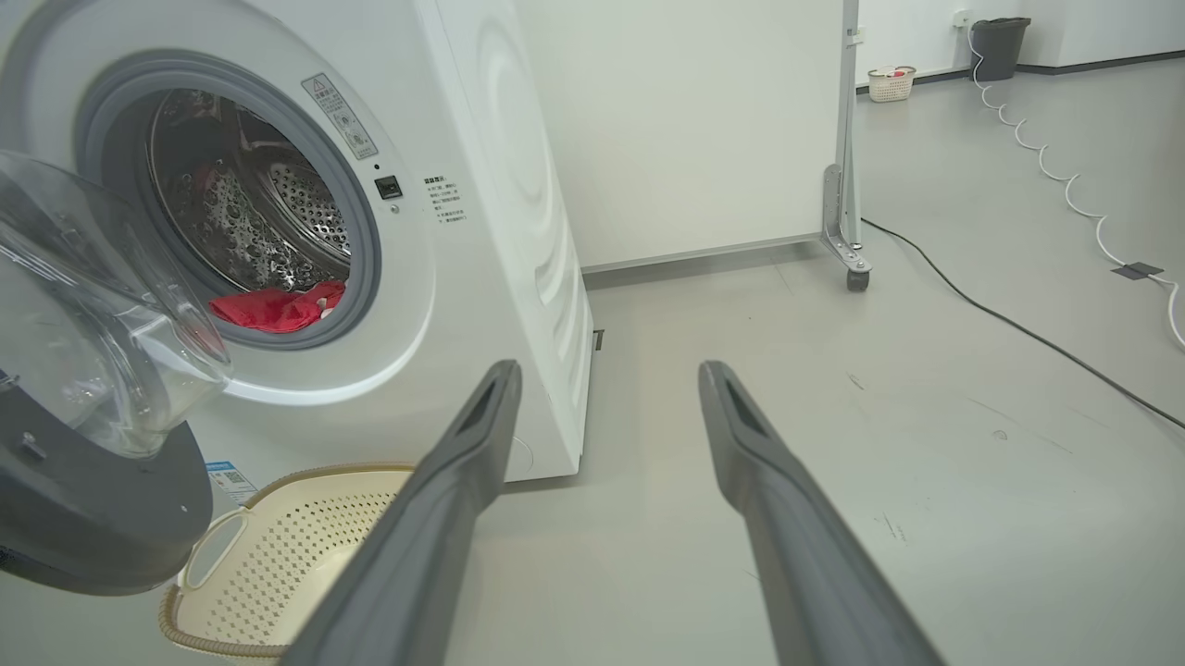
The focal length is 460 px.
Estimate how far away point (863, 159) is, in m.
1.51
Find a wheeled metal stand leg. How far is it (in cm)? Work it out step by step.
Location: (841, 248)
Endpoints: (824, 178), (857, 290)
Size in pixels = √((857 − 824)² + (290 − 178)²) = 117 px
Real size ≈ 24.5 cm
Depth = focal length × real size ÷ size in pixels = 460 × 24.5 ÷ 117 = 96.3 cm
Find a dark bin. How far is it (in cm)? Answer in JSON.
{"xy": [997, 35], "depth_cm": 190.5}
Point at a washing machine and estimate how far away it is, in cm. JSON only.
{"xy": [315, 132], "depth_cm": 40.2}
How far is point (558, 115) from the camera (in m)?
0.88
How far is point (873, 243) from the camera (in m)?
1.05
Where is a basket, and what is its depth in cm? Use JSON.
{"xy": [236, 611], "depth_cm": 49.0}
